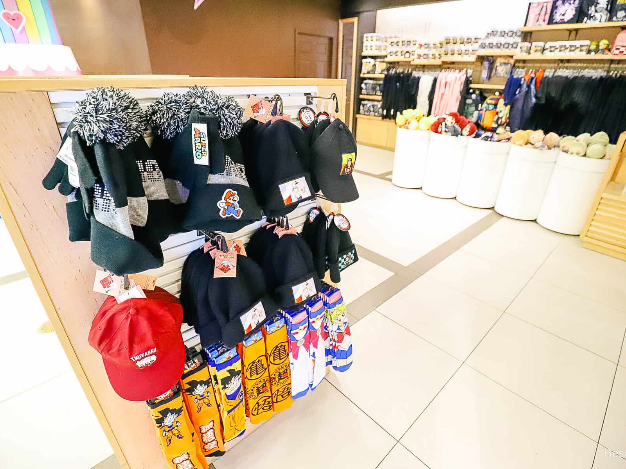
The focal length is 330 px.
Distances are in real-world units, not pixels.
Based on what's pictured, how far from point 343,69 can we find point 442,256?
6.14 meters

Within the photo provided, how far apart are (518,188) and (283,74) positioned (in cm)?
496

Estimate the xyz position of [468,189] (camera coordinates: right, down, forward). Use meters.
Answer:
(1.95, -0.56, 3.99)

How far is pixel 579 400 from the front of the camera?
1661mm

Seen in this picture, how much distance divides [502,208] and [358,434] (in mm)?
3273

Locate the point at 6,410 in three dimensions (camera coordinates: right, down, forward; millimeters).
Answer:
(-1552, 897, 1697)

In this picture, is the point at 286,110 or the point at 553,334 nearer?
the point at 286,110

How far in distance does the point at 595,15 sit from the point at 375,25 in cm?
407

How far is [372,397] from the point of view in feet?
5.54

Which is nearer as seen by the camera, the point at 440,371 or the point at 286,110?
the point at 286,110

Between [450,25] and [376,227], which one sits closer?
[376,227]

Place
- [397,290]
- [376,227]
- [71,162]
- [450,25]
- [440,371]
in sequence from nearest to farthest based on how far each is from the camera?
[71,162], [440,371], [397,290], [376,227], [450,25]

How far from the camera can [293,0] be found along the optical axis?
6103 millimetres

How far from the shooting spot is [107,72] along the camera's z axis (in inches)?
189

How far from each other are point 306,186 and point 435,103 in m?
5.74

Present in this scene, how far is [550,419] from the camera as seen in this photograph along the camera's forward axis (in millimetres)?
1572

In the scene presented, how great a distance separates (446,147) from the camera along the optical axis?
157 inches

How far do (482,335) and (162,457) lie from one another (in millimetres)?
1891

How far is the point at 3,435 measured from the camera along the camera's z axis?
1582 millimetres

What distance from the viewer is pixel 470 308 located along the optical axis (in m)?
2.31

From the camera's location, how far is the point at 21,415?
5.49 ft

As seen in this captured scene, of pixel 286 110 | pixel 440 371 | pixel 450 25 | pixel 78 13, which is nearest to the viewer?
pixel 286 110

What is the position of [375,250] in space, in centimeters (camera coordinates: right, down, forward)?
(60, 16, 310)
